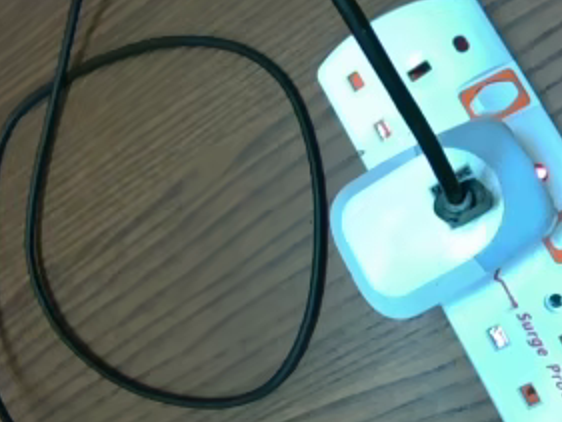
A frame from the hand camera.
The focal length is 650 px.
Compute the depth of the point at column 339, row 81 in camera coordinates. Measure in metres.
approximately 0.255 m
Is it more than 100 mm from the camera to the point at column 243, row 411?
yes
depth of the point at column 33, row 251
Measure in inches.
approximately 13.8 in
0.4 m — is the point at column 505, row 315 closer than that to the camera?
yes
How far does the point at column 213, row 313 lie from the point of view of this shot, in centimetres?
approximately 30.5 cm
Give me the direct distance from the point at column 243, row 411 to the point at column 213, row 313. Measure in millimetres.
approximately 47 mm
